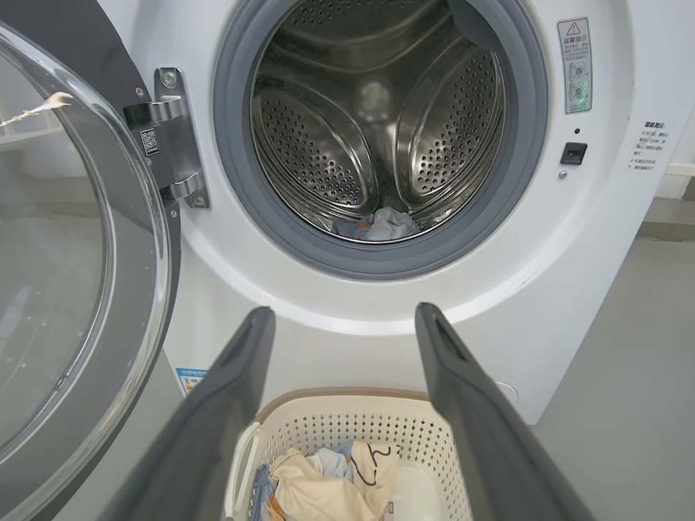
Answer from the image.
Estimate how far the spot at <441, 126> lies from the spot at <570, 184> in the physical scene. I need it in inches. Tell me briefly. Estimated: 12.0 inches.
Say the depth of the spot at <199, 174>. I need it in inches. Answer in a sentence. The spot at <199, 174> sits about 14.0 inches away.
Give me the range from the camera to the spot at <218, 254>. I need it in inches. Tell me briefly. 16.2 inches, roughly.
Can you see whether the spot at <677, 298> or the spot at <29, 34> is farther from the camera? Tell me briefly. Probably the spot at <677, 298>.
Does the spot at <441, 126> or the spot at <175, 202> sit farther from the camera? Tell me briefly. The spot at <441, 126>, I'd say.
